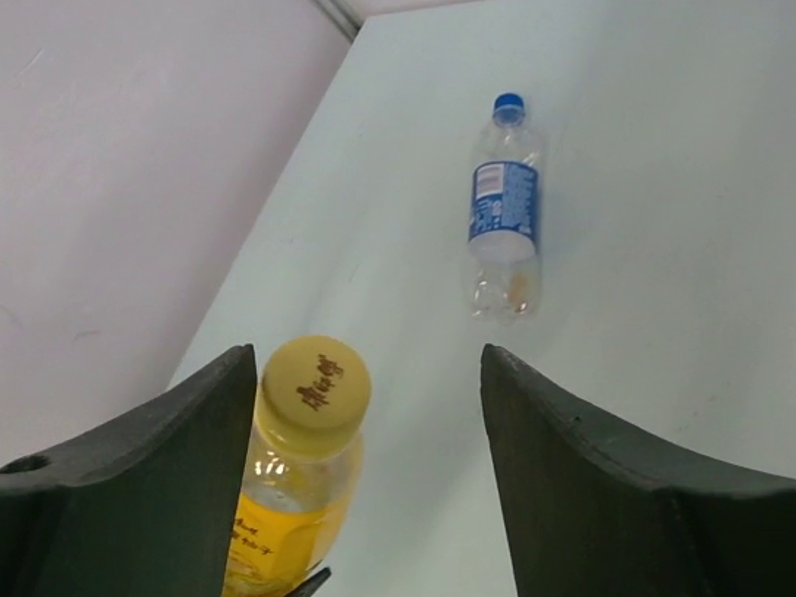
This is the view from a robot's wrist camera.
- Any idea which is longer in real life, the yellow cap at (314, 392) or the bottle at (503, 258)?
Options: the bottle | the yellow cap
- the bottle
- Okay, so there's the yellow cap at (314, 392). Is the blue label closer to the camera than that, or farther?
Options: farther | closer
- farther
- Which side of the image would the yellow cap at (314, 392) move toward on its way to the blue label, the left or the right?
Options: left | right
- right
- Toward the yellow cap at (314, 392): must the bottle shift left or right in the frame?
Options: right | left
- left
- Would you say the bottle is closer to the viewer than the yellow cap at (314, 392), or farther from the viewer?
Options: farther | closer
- farther
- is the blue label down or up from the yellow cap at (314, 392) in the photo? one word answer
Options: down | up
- up
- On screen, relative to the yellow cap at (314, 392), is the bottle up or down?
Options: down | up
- up
